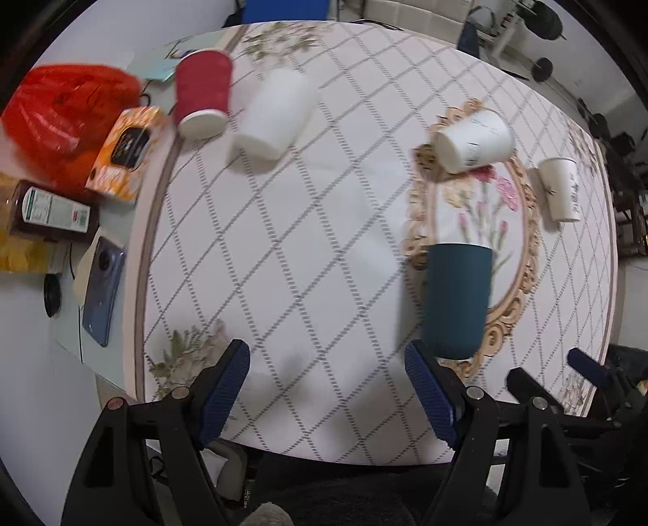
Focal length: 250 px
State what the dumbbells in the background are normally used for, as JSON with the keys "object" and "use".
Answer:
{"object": "dumbbells", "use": "strength training"}
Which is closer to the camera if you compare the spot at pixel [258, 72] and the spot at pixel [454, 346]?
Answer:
spot at pixel [454, 346]
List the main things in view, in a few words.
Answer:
Cups, patterned tablecloth, smartphone, red plastic bag, bottle, orange packet, black grippers, dumbbells
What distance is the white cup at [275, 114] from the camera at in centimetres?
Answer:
20.5
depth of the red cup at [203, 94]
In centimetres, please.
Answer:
20.4
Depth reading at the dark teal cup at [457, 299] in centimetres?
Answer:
19.4
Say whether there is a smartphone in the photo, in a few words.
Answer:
Yes, there is.
